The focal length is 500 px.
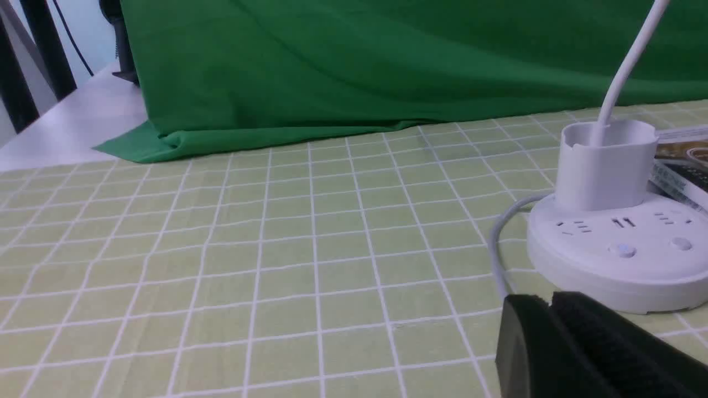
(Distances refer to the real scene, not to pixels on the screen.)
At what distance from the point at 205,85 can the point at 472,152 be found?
0.335 metres

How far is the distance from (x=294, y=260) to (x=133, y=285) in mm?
132

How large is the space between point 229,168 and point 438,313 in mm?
341

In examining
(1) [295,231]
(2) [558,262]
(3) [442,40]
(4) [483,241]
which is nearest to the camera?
(2) [558,262]

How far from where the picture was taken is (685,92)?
0.641 metres

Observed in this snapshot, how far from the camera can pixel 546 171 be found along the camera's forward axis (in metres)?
0.510

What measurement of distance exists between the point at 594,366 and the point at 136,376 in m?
0.311

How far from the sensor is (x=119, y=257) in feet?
1.471

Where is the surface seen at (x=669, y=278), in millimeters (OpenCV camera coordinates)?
(200, 47, 321)

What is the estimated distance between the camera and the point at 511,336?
4.30 inches

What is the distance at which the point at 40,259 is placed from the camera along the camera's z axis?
1.498ft

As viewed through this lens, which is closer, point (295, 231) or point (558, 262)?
point (558, 262)

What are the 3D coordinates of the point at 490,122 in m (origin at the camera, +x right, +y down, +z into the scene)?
(0.167, -0.103, 0.624)

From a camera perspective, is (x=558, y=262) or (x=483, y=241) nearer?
(x=558, y=262)

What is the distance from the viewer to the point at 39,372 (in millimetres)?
336

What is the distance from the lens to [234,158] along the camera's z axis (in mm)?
618

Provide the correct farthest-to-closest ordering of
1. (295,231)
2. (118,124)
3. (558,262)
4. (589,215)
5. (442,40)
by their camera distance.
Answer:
(118,124), (442,40), (295,231), (589,215), (558,262)

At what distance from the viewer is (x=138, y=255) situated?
45.0 centimetres

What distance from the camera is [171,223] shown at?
496 mm

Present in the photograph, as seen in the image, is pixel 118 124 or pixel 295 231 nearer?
pixel 295 231

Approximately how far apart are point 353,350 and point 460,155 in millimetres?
300

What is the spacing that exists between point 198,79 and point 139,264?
27.4 centimetres

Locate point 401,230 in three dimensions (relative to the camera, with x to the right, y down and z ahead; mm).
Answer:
(40, 23, 444)
